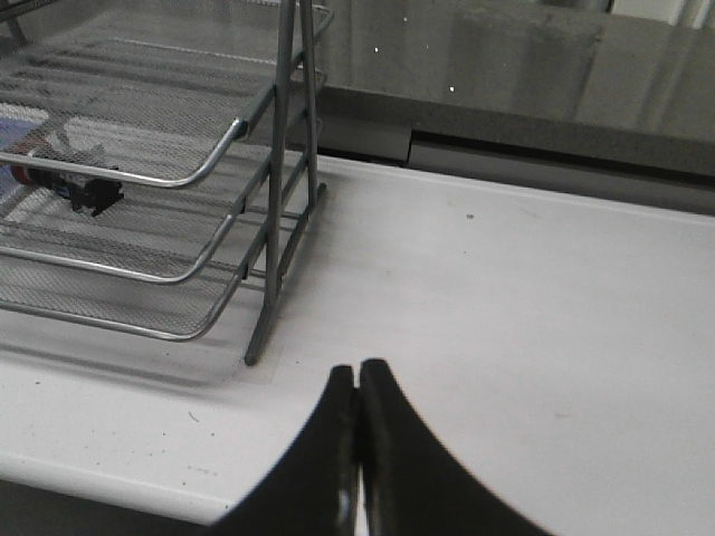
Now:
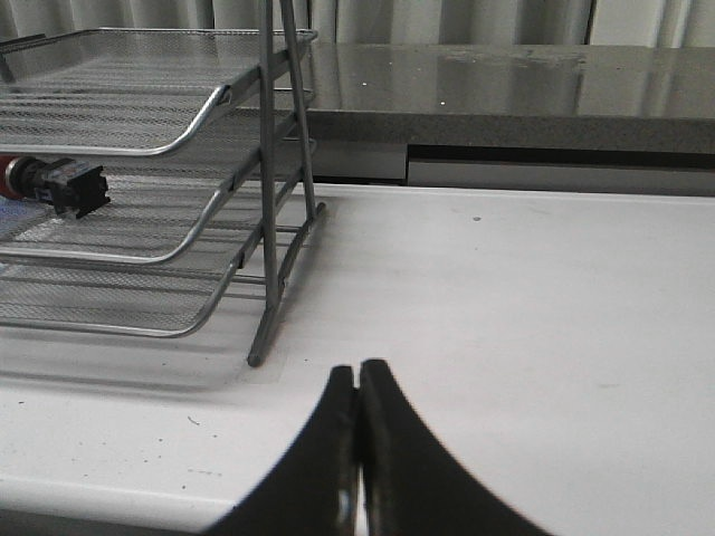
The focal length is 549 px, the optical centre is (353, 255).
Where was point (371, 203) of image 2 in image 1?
[370, 186]
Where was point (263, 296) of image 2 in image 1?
[262, 288]
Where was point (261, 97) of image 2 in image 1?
[276, 110]
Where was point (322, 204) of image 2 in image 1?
[323, 185]
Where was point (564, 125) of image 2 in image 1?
[567, 130]
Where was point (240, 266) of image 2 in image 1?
[244, 275]
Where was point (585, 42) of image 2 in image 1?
[607, 10]
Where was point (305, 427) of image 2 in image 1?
on the gripper
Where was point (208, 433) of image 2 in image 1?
[207, 431]
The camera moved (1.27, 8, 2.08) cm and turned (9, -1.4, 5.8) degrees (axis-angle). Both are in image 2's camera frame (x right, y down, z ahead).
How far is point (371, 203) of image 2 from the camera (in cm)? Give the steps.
Same point in image 1: (370, 186)
Lens distortion: small
Corrected for the turn = (370, 186) rotated by (-9, 1.4, -5.8) degrees = (381, 270)
Parallax in y = 270 - 203 = 67 px
Pixels from centre = 270 - 255 = 15 px
Depth = (focal length × move down - pixels from centre × move ahead) / parallax = (549 × 8 - 15 × 2.08) / 67 = (4392 - 31.2) / 67 = 4360.8 / 67 = 65.1 cm
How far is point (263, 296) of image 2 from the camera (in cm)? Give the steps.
Same point in image 1: (262, 288)
Lens distortion: small
Corrected for the turn = (262, 288) rotated by (-9, 1.4, -5.8) degrees = (282, 384)
Parallax in y = 384 - 296 = 88 px
Pixels from centre = 384 - 255 = 129 px
Depth = (focal length × move down - pixels from centre × move ahead) / parallax = (549 × 8 - 129 × 2.08) / 88 = (4392 - 268.32) / 88 = 4123.68 / 88 = 46.9 cm
